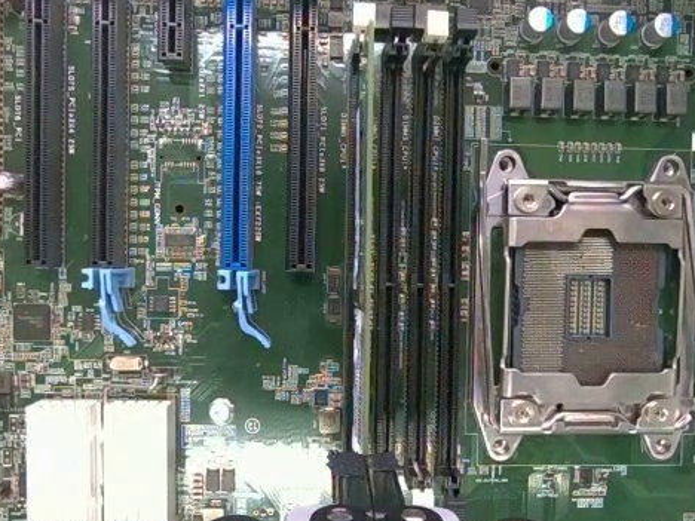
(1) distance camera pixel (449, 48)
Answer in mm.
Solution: 184 mm.
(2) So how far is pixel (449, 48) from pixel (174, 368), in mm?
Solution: Around 134 mm, point to point.
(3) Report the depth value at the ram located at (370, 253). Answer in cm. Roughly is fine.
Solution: Estimated at 19 cm.
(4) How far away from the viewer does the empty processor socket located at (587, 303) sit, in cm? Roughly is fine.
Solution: Maybe 19 cm.
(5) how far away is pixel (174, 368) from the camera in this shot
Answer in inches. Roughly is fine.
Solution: 7 in or so.
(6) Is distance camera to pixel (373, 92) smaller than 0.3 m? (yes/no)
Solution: yes
